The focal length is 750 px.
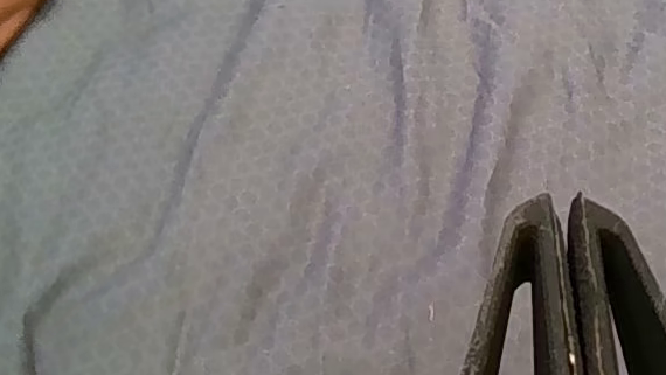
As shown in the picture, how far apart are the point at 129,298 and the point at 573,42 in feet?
0.66

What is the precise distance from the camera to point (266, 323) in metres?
0.28

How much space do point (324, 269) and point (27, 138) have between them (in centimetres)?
13.9

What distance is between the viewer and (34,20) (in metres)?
0.37

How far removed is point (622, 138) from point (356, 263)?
4.27 inches

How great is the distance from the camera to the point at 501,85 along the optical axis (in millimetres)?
299

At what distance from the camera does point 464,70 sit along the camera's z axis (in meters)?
0.31

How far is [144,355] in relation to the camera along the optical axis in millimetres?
290

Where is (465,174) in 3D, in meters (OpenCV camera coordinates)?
(0.049, -0.005, 0.276)

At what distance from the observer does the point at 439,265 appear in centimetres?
25.9

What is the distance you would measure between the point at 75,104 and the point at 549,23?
0.20m

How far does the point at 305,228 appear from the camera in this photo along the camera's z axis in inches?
11.06

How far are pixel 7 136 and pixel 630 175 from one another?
247mm

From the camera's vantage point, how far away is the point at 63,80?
1.159 feet

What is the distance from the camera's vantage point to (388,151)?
0.29 m

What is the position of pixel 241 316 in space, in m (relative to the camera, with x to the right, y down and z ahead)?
(-0.032, 0.047, 0.284)

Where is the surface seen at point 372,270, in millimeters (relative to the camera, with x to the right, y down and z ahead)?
(14, 29, 268)

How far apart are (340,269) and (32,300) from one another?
0.12m
